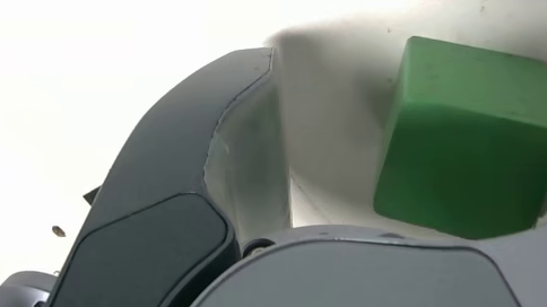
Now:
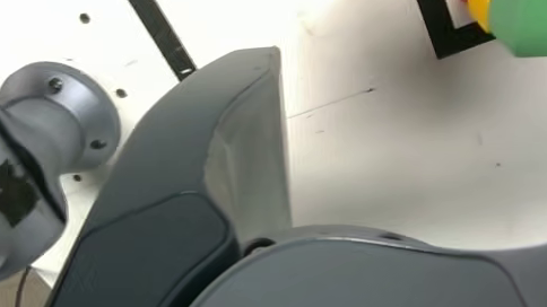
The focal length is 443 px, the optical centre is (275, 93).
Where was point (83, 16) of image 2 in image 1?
[57, 229]
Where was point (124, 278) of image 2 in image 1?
on the gripper
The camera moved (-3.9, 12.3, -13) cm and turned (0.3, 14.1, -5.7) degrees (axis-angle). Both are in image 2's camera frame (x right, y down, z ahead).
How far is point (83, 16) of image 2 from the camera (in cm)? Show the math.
In image 1: (57, 229)
Lens distortion: small
Without the rotation = (57, 229) rotated by (-0.3, -14.1, 5.7) degrees = (-117, 224)
Parallax in y = 224 − 16 = 208 px
Pixels from centre = 224 − 93 = 131 px
Depth = (focal length × move down − pixels from centre × move ahead) / parallax = (443 × 12.3 − 131 × (-13)) / 208 = (5448.9 − (-1703)) / 208 = 7151.9 / 208 = 34.4 cm
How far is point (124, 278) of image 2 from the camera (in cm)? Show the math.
In image 1: it moves with the camera, so can't triangulate
Depth by eye ≈ 6.3 cm
